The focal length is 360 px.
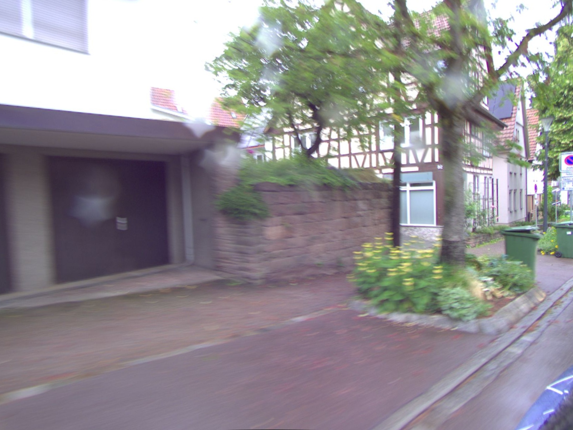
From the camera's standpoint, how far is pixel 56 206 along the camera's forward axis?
6408 mm

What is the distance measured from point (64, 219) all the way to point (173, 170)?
2.55 m

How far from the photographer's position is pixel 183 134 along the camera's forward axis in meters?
6.32

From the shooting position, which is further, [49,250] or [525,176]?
[525,176]

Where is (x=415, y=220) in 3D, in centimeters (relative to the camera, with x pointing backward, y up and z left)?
(-1543, -24, -551)

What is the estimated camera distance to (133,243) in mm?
7495

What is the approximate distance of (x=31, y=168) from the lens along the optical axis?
20.2 feet

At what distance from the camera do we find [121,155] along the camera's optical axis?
7.36 metres

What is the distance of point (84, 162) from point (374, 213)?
6489 mm

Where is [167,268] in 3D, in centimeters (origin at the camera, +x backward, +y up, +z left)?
(-755, -111, 255)

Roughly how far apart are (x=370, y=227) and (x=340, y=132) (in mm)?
2957

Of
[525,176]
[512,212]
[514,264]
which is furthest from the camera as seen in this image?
[525,176]

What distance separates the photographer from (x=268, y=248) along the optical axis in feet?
21.9

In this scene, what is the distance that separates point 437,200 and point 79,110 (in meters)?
13.3

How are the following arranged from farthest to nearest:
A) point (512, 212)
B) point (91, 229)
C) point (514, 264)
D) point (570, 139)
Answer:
point (512, 212) > point (570, 139) > point (91, 229) > point (514, 264)

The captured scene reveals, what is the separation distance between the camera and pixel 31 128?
5.05 m

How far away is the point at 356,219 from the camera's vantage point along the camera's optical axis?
834 cm

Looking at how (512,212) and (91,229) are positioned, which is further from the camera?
(512,212)

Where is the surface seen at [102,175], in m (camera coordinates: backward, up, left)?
(-7.03, 0.78, 3.72)

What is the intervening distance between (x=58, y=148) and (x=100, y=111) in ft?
5.63

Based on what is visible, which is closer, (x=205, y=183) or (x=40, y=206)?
(x=40, y=206)

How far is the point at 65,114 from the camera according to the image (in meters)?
5.13

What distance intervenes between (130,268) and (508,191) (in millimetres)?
24831
